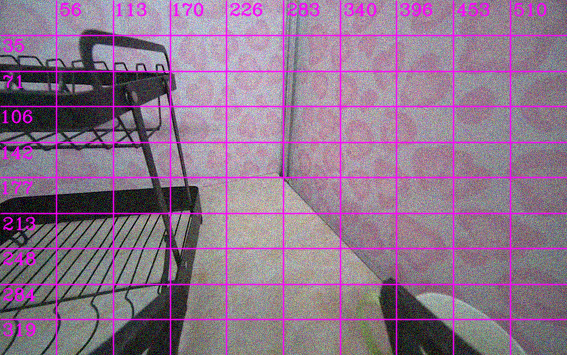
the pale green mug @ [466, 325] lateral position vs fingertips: Right: 15.8 cm
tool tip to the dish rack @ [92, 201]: 40.4 cm
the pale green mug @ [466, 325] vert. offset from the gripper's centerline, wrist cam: Down: 9.4 cm
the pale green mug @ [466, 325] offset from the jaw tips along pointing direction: 3.8 cm
